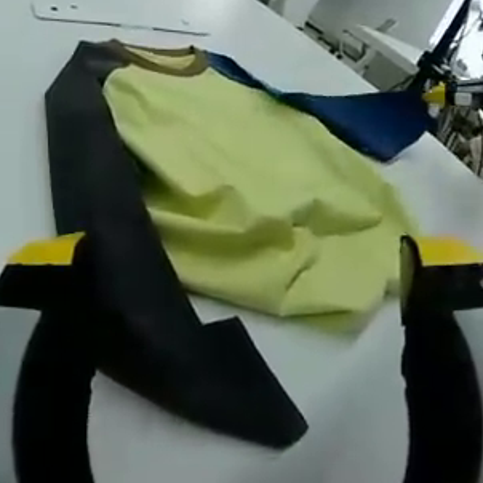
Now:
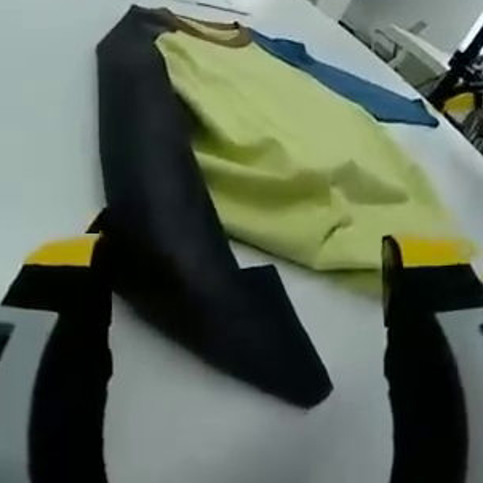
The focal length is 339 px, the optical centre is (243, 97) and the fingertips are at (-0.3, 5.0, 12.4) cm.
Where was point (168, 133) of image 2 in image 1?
[119, 185]
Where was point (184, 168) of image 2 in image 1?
[138, 221]
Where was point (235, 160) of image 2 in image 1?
[190, 214]
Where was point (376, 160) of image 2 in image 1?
[343, 189]
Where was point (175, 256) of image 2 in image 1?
[133, 312]
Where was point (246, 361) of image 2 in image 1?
[215, 412]
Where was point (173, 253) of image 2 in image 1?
[131, 308]
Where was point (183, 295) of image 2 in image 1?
[145, 350]
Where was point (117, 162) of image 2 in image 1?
[69, 216]
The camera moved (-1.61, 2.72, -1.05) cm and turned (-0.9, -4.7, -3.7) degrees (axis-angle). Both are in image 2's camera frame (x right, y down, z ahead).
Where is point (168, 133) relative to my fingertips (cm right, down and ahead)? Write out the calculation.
Same point in image 1: (119, 185)
Lens distortion: too large to triangulate
Estimated depth ~ 20.0 cm
Right of the camera = (x - centre x) * depth / focal length = (168 - 243) * 20.0 / 339 = -4.4 cm
Down from the camera = (y - centre y) * depth / focal length = (133 - 97) * 20.0 / 339 = 2.1 cm
From the fingertips = (right, down, depth) - fingertips = (-4.4, 2.1, 20.0) - (-0.3, 5.0, 12.4) = (-4.1, -2.9, 7.6) cm
Would closing now pinch that exact spot? no
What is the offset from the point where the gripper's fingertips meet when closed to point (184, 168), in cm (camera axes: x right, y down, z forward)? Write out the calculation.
Same point in image 1: (138, 221)
Lens distortion: too large to triangulate
Estimated depth ~ 18.6 cm
Right of the camera = (x - centre x) * depth / focal length = (184 - 243) * 18.6 / 339 = -3.2 cm
Down from the camera = (y - centre y) * depth / focal length = (168 - 97) * 18.6 / 339 = 3.9 cm
From the fingertips = (right, down, depth) - fingertips = (-3.2, 3.9, 18.6) - (-0.3, 5.0, 12.4) = (-2.9, -1.1, 6.2) cm
Would closing now pinch that exact spot? no
